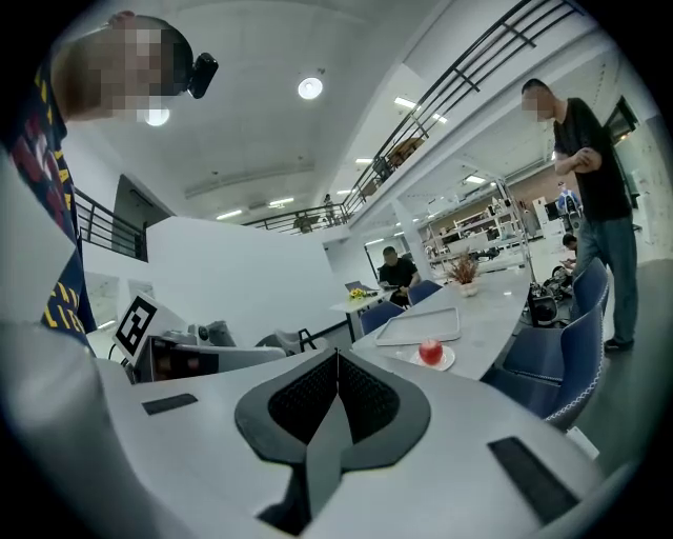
1. Can you tell if the spot at <242, 220> is closer to the camera than the spot at <252, 177>? Format: JSON
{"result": false}
2. Depth estimate for the spot at <332, 237>, please. Give it in cm. Format: JSON
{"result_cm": 481}
3. Identify whichever of the spot at <362, 182> and the spot at <310, 322> lies farther from the camera. Format: JSON
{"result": "spot at <362, 182>"}
4. If I'm looking through this camera, how far away is the spot at <420, 180> in cm? Format: JSON
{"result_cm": 266}
